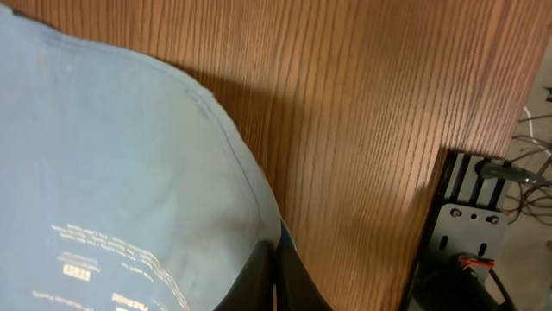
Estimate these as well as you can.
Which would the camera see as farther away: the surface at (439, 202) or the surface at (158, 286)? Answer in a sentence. In this photo, of the surface at (439, 202) and the surface at (158, 286), the more distant one is the surface at (158, 286).
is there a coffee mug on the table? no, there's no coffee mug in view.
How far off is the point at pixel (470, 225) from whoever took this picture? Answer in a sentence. Relative to the camera, the point at pixel (470, 225) sits at a depth of 29.8 centimetres.
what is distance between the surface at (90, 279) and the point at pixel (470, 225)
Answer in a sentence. The distance from the surface at (90, 279) to the point at pixel (470, 225) is 49.8 centimetres.
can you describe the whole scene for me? a light blue piece of fabric with pale markings lies on a brown wood-grain surface, with dark gripper tips at the bottom edge of the view. on the right, past the edge of the wood, there's some black and metal hardware with loose wires around it.
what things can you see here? light blue cloth, wooden surface, dark gripper tips, metal and black hardware, some wires
